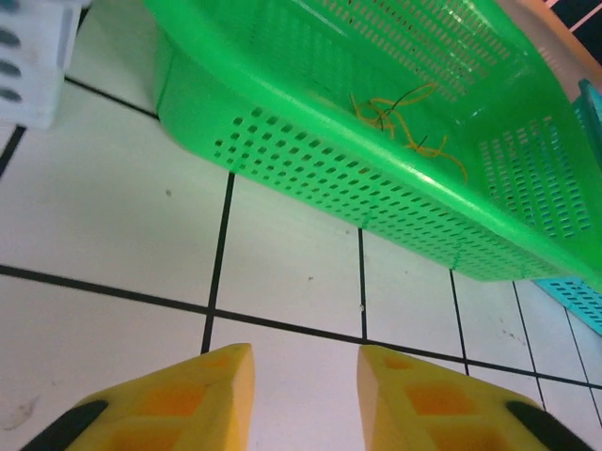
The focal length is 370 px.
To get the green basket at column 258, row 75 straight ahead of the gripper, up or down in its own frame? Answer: Up.
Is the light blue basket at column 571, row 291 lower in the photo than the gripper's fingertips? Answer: No.
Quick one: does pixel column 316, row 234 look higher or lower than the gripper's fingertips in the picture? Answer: Higher.
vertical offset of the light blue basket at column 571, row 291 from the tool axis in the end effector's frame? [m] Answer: 0.147 m down.
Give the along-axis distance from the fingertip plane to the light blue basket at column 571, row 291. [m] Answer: Around 0.231 m.
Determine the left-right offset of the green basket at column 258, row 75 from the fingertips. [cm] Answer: 1.5 cm left.
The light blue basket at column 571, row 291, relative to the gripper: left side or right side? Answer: Right.
